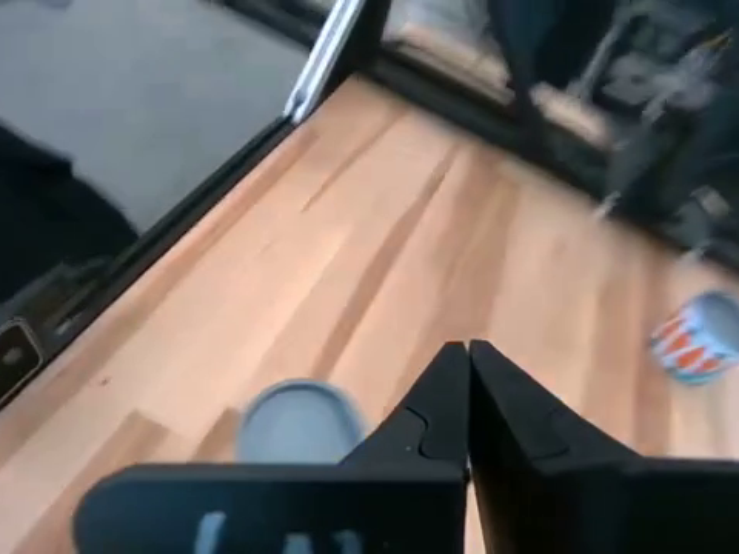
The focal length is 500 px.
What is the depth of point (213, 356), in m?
0.318
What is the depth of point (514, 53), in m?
0.493
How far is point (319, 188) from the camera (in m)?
0.434
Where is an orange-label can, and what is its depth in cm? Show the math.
Pixel: (696, 342)
Opposite edges: (686, 304), (723, 369)
Span in pixels = √((723 - 686)² + (369 - 304)²) = 75 px
True span ≈ 5.9 cm
Depth = focal length × true span / span in pixels = 500 × 5.9 / 75 = 39.3 cm
